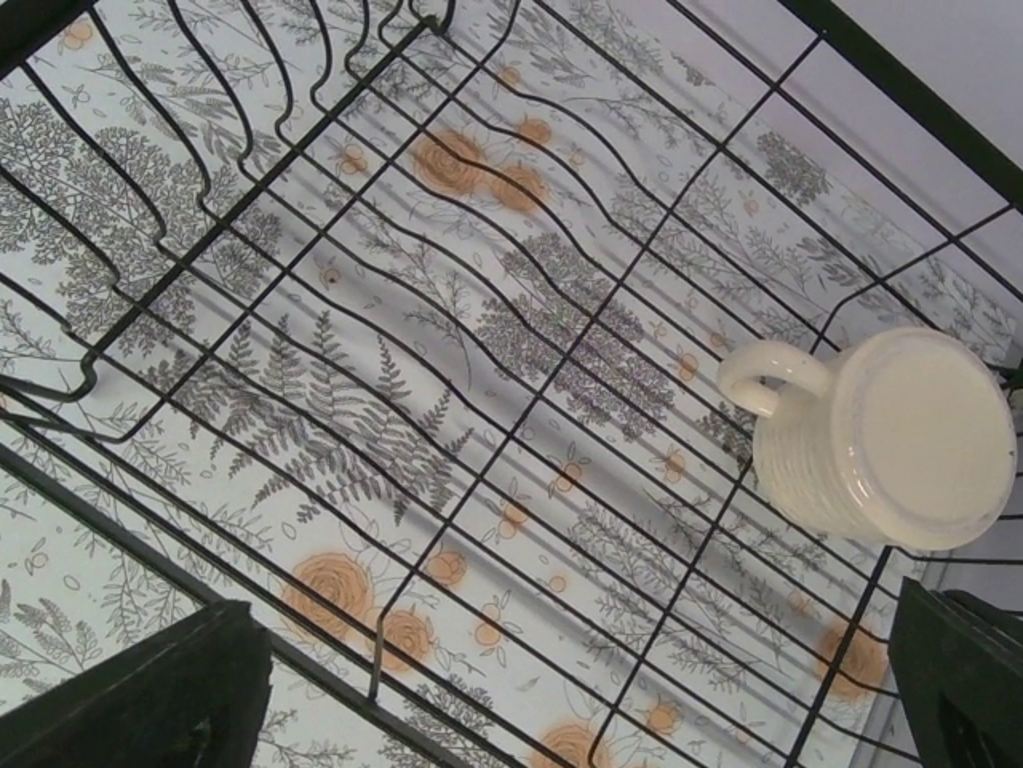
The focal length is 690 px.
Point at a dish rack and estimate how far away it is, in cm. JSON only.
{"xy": [376, 44], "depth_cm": 38.8}
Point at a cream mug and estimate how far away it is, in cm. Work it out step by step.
Pixel: (884, 428)
Edge pixels: (861, 345), (878, 541)
Apparent size = √((878 - 861)² + (541 - 345)²) = 197 px
Real size ≈ 8.7 cm
Depth = focal length · real size / apparent size = 690 · 8.7 / 197 = 30.5 cm
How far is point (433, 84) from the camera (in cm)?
38.9
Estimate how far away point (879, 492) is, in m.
0.296
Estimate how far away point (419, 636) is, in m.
0.333
